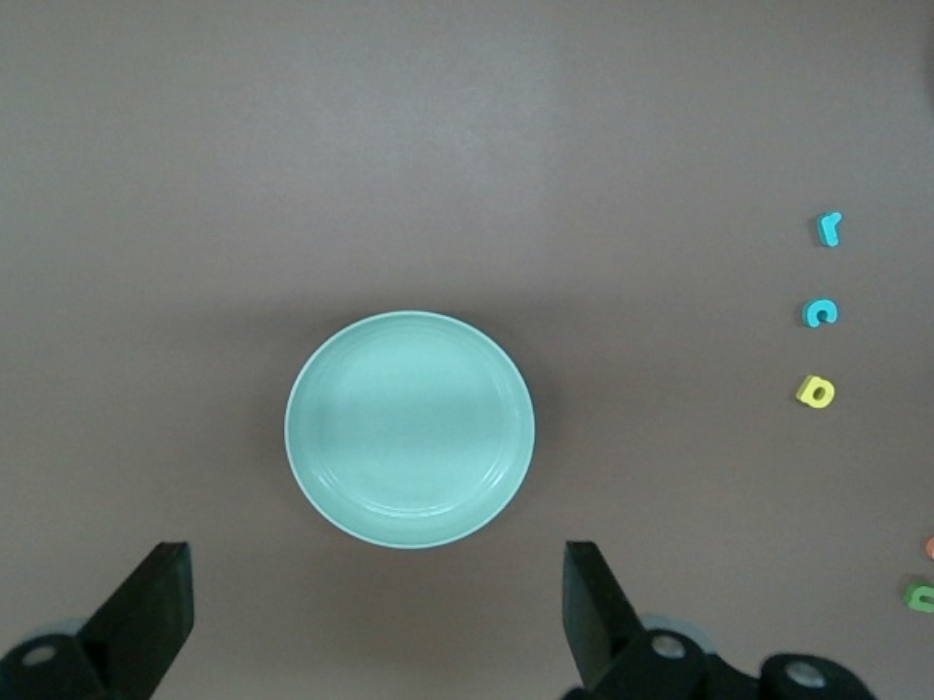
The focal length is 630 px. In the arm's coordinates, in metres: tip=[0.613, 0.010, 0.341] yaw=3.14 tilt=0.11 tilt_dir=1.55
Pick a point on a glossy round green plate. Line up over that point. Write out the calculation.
Glossy round green plate: at (408, 423)
Where the gripper would land: (406, 313)
Offset right in the picture ~ -0.001 m
Offset up in the picture ~ -0.094 m
Picture right, in the arm's axes = (cos(yaw), sin(yaw)) = (cos(3.14), sin(3.14)) = (-1.000, 0.002)
Picture up, in the arm's axes = (-sin(yaw), cos(yaw)) = (-0.002, -1.000)
Move = offset right * picture right + offset up * picture up = -0.001 * (-1.000, 0.002) + (-0.094) * (-0.002, -1.000) = (0.001, 0.094) m
New position = tip + move = (0.613, 0.010) + (0.001, 0.094) = (0.614, 0.104) m
Distance to move = sqrt(0.001**2 + 0.094**2) = 0.094 m
Lined up before moving (within 0.02 m)? 0.094 >= 0.02, so no
